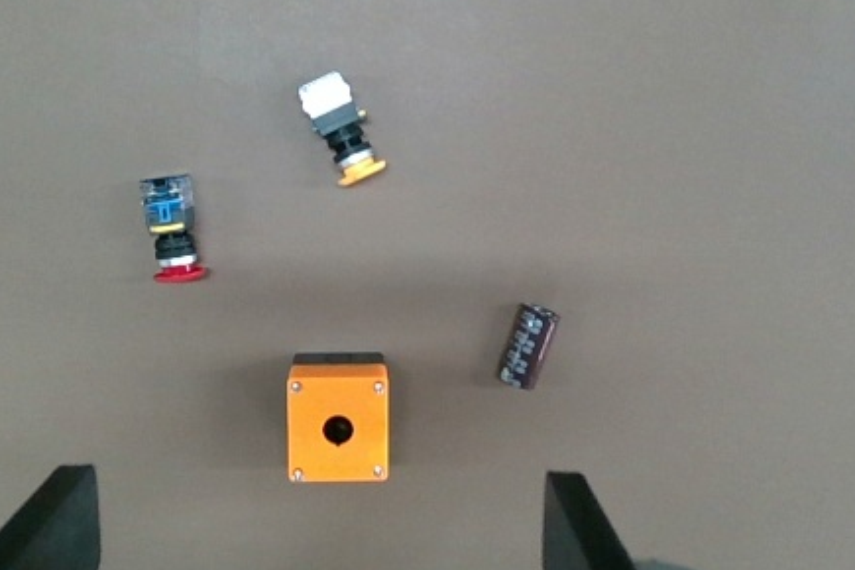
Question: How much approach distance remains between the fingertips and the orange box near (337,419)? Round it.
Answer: Approximately 15 inches

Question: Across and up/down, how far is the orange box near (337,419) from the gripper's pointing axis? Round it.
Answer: 1 inch left, then 5 inches down

